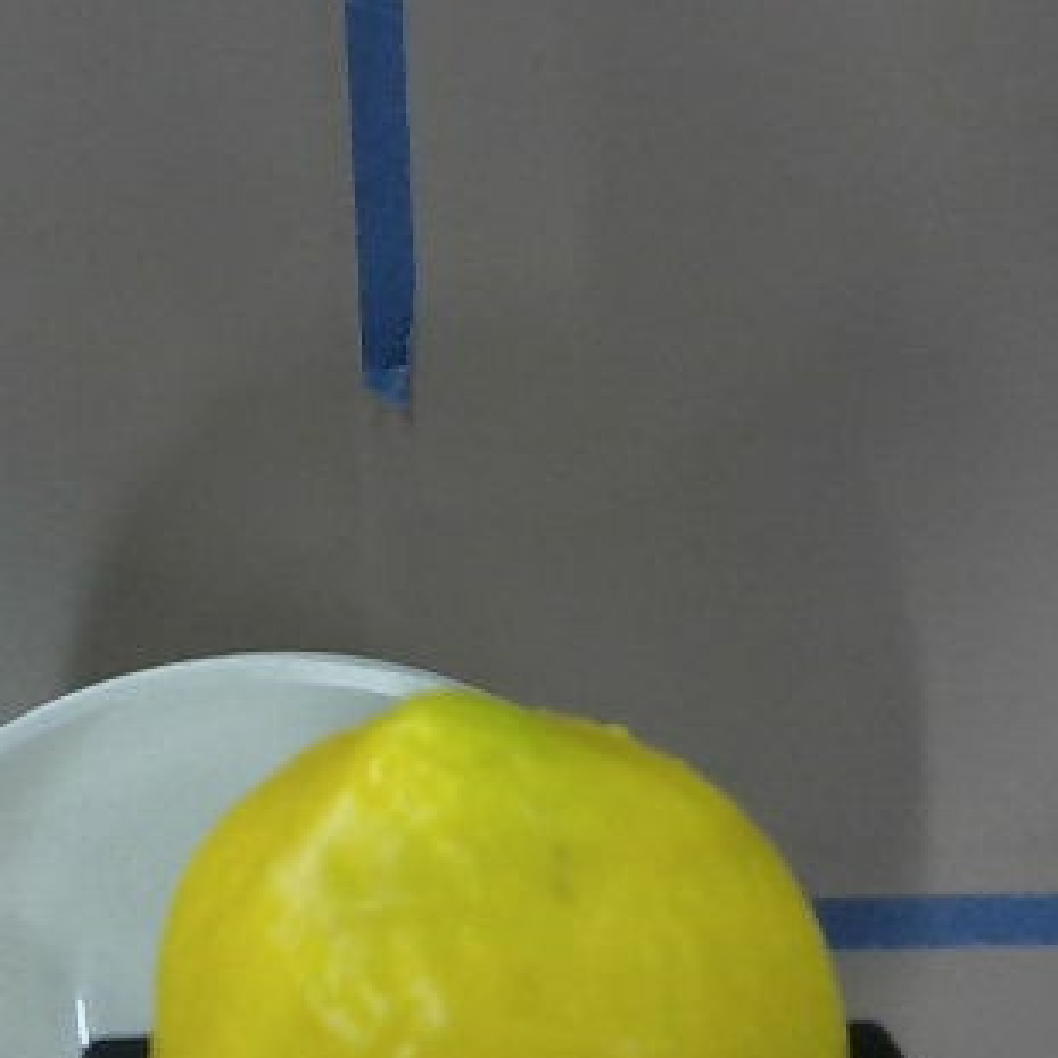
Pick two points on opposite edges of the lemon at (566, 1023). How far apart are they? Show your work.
Actual size ≈ 5.6 cm
Endpoints: (158, 1023), (844, 1023)
Size in pixels = 844 - 158 = 686 px
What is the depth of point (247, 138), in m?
0.273
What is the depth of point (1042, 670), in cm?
27.6
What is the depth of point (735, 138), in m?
0.267
